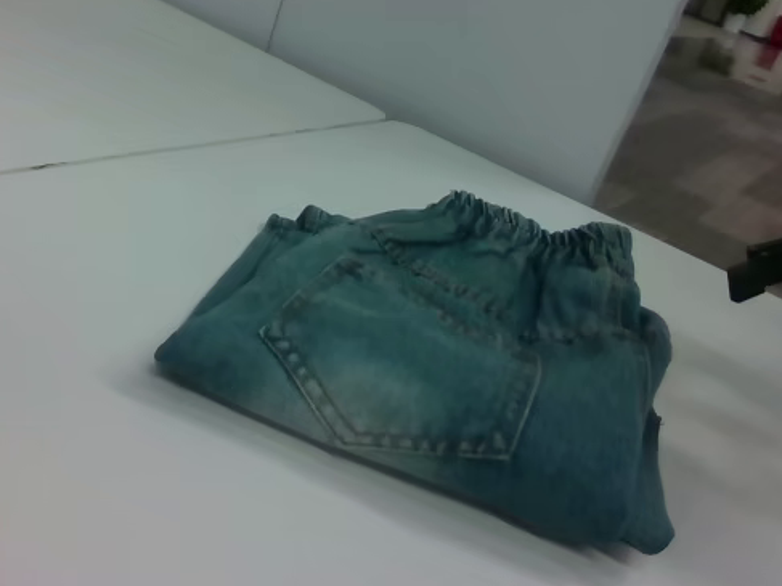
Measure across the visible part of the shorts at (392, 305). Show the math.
True size ≈ 24.0 cm
Edge pixels: (248, 247), (654, 411)
Size in the image = √((654 - 248)² + (411 - 247)²) = 438 px
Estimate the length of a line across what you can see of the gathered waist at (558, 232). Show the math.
True size ≈ 11.4 cm
Edge pixels: (440, 201), (629, 252)
Size in the image = √((629 - 440)² + (252 - 201)²) = 196 px
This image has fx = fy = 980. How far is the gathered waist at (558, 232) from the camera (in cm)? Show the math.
Depth = focal length × true size / size in the image = 980 × 11.4 / 196 = 57.0 cm
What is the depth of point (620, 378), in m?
0.48
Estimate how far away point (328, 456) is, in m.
0.42
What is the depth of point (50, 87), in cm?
75.8
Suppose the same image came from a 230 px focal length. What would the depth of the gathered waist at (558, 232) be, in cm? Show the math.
Depth = focal length × true size / size in the image = 230 × 11.4 / 196 = 13.4 cm
